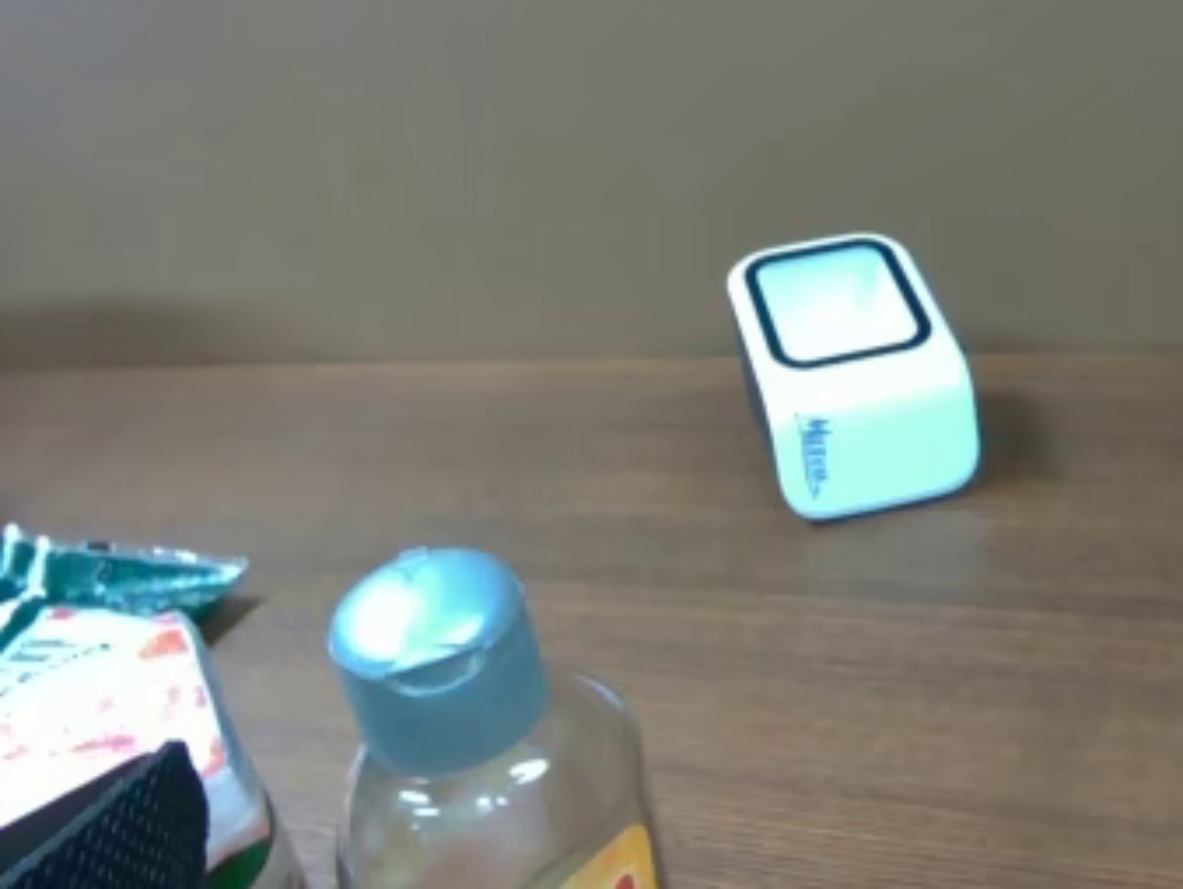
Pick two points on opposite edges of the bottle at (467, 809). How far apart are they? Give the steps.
Physical size ≈ 5.3 cm
Endpoints: (339, 839), (643, 769)
Size in pixels = √((643 - 339)² + (839 - 769)²) = 312 px
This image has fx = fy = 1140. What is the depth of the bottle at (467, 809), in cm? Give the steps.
Distance = focal length × physical size / size in pixels = 1140 × 5.3 / 312 = 19.4 cm
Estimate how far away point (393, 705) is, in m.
0.17
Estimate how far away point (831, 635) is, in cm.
42.6
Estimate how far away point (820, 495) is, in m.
0.49
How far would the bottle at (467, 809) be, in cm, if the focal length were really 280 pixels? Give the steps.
Distance = focal length × physical size / size in pixels = 280 × 5.3 / 312 = 4.8 cm
